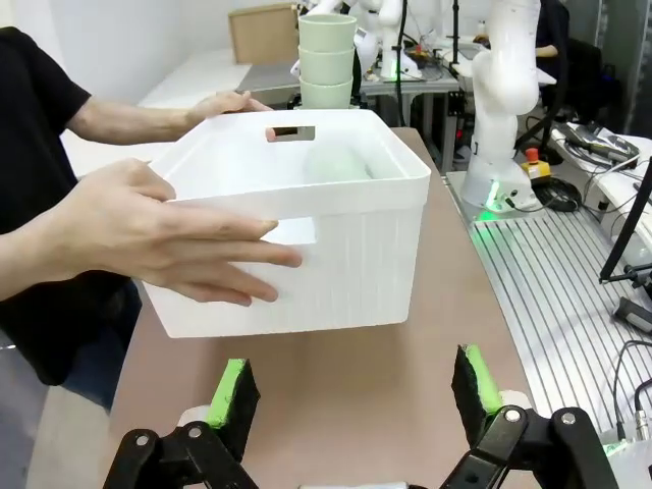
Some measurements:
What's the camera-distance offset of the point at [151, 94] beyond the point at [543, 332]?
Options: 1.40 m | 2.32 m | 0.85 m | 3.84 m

1.40 m

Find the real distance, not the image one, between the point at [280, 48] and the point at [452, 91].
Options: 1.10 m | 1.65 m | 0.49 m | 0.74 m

1.10 m

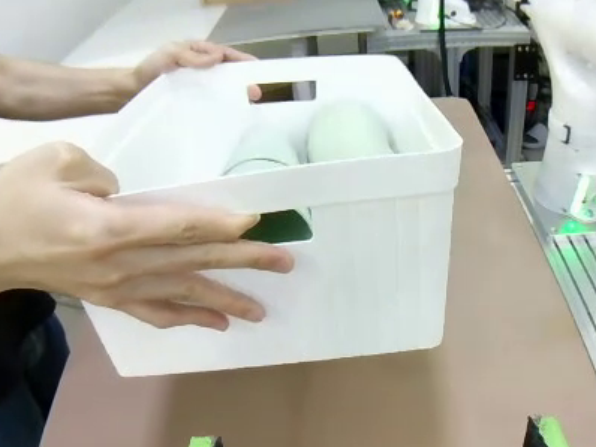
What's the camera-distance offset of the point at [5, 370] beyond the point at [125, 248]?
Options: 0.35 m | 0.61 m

0.35 m

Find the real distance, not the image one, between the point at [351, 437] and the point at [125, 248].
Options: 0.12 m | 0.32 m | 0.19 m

0.32 m

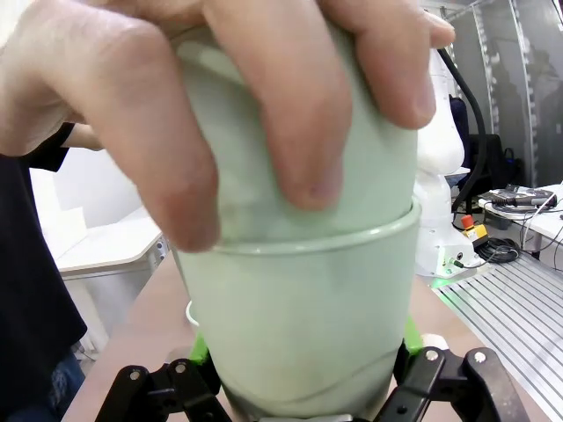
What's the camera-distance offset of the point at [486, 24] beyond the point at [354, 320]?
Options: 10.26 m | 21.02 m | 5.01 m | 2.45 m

2.45 m

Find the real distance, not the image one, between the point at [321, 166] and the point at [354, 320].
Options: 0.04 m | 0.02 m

0.04 m

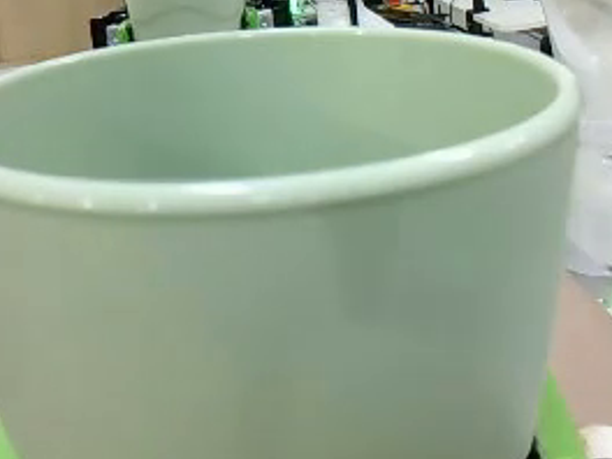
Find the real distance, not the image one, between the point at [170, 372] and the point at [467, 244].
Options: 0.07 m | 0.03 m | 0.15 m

0.03 m

